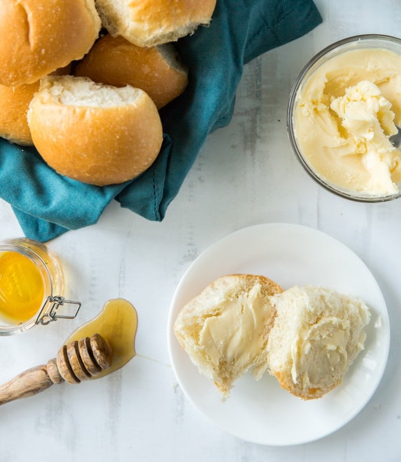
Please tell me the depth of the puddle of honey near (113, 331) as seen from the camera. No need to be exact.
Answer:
The camera sees the puddle of honey near (113, 331) at a depth of 25 in.
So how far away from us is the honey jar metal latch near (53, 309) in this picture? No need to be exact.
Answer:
The range from the camera to the honey jar metal latch near (53, 309) is 25 in.
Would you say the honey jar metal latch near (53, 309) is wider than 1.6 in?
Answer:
No.
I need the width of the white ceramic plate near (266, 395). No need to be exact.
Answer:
The white ceramic plate near (266, 395) measures 7 in across.
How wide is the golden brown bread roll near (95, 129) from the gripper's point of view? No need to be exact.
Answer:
The golden brown bread roll near (95, 129) is approximately 3 in in width.
